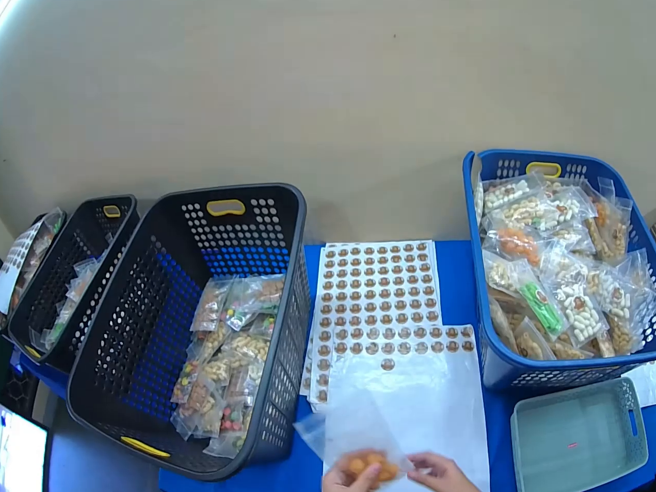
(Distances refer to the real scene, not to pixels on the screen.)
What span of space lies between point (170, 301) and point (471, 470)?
81.3cm

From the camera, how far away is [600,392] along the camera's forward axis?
46.9 centimetres

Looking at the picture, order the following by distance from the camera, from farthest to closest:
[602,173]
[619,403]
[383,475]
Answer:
[602,173] → [619,403] → [383,475]

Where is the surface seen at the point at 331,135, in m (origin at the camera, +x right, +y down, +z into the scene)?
(0.002, -0.273, 0.756)

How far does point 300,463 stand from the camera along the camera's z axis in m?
0.583

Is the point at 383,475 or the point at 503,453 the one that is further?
the point at 503,453

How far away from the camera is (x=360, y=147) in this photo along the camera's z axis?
820mm

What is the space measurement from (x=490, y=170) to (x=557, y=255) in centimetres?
27.6

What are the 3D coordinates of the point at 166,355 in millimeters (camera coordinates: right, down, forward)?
(-431, 270, 709)

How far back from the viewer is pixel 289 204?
2.209 feet

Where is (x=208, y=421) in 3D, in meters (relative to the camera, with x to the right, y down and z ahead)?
(-0.293, 0.389, 0.609)

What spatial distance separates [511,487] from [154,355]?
2.839 ft

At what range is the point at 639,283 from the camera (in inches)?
16.38

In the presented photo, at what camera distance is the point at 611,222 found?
21.72 inches

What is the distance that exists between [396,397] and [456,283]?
1.154 ft

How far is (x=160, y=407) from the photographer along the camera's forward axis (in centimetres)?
62.2

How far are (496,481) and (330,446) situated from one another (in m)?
0.358

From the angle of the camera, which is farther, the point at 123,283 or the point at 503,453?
the point at 123,283

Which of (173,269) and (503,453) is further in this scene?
(173,269)

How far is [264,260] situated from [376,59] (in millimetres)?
638

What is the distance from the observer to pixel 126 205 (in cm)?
84.6

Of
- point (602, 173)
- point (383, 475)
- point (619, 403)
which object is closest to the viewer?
point (383, 475)

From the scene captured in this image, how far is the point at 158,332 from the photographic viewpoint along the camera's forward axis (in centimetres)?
70.2
